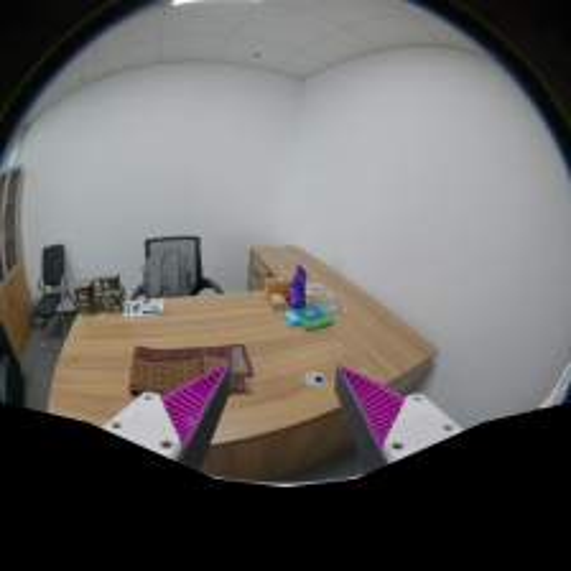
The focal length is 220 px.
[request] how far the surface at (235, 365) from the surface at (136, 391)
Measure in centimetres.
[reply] 32.5 centimetres
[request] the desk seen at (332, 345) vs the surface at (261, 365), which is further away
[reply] the desk seen at (332, 345)
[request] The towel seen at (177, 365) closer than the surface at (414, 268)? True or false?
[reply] true
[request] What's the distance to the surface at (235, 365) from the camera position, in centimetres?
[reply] 64.5 centimetres
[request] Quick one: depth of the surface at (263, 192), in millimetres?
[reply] 2050 millimetres
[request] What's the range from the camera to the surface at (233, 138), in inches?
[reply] 65.7 inches
